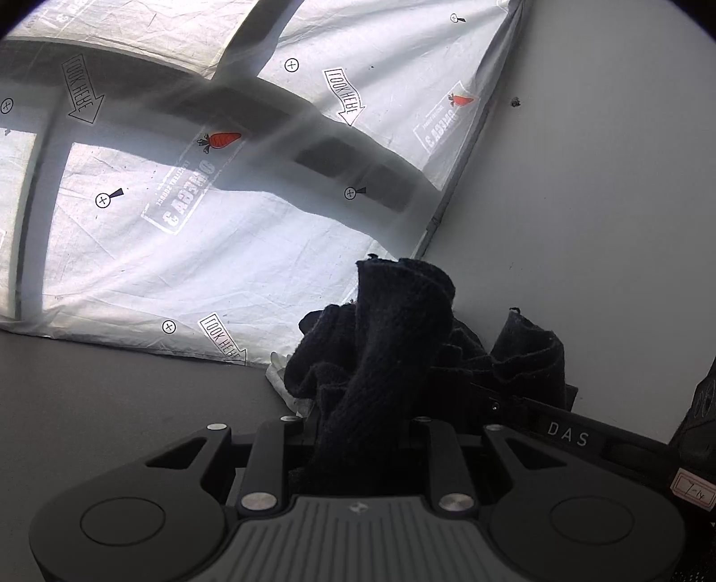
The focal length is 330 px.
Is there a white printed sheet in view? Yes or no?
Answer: Yes.
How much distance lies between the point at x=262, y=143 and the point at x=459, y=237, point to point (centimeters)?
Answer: 49.1
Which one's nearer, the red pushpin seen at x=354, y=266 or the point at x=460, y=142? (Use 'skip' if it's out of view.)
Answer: skip
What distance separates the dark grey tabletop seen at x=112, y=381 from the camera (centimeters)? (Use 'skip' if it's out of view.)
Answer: 43.7
